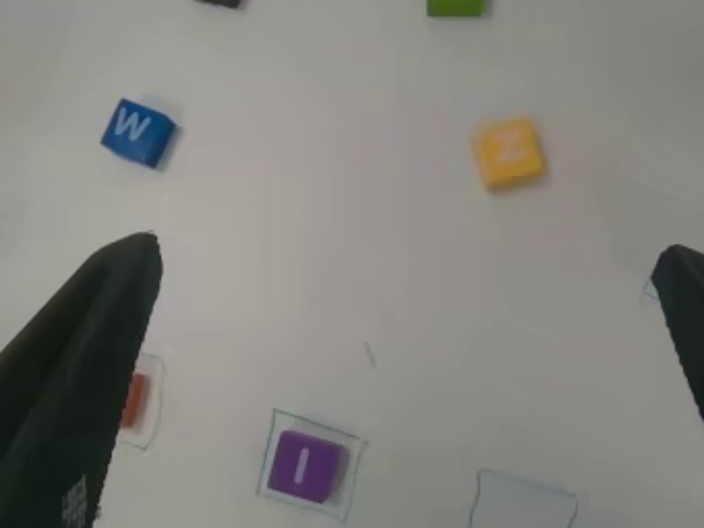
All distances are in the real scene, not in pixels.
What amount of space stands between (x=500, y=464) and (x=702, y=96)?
22.0 centimetres

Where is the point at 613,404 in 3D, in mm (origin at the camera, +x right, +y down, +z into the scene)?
(131, 71, 333)

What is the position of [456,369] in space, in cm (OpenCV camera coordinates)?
(5.4, 5.5, 34.6)

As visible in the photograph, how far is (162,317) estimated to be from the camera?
0.371 meters

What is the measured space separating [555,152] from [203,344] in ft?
0.707

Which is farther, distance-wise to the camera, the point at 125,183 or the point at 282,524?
the point at 125,183

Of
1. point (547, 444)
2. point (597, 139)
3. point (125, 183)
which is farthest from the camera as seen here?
point (125, 183)

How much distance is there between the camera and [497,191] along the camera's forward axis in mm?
360

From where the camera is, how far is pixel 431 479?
1.108 ft

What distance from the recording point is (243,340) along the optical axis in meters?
0.363

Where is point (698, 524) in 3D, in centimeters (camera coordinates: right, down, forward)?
(16.8, 12.7, 31.8)

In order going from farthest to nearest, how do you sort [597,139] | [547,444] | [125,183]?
[125,183] → [597,139] → [547,444]

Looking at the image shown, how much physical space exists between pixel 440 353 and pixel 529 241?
0.075m

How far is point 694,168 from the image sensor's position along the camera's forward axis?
348 millimetres

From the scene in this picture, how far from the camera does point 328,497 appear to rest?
0.332 metres

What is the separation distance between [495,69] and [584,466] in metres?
0.215

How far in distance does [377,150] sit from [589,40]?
0.129m

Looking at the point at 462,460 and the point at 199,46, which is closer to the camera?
the point at 462,460

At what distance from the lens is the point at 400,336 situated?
353 millimetres

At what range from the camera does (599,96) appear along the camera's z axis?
14.23 inches

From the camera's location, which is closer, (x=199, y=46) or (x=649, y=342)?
(x=649, y=342)

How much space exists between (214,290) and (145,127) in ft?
0.323

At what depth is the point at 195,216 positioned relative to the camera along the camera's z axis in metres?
0.380
